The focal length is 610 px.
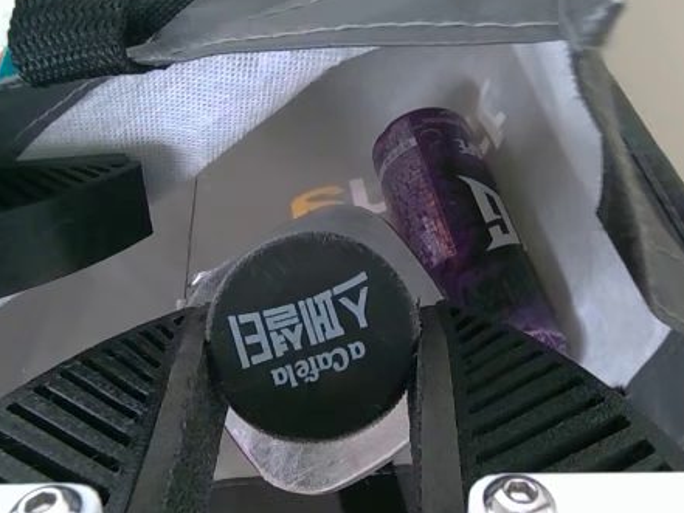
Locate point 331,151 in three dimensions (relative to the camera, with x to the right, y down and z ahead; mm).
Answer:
(-7, -67, 393)

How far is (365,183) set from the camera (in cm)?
36.8

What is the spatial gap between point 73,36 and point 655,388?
0.215 meters

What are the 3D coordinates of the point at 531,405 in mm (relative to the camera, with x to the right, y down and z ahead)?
(27, 22, 87)

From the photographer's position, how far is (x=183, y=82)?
0.158 meters

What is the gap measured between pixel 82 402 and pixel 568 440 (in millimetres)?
69

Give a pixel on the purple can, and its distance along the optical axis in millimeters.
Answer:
(461,219), 266 millimeters

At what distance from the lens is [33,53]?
0.120m

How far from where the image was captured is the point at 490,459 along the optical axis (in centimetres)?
7.7

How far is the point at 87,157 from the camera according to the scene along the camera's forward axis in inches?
6.64

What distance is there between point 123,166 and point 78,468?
0.107 metres

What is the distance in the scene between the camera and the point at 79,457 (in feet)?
0.257

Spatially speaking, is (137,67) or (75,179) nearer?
(137,67)

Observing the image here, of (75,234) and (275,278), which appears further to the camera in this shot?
(75,234)

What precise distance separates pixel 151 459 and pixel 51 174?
10.7 centimetres

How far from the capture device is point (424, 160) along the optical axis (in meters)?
0.294

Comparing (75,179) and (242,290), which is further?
(75,179)

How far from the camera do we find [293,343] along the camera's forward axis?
10.7cm
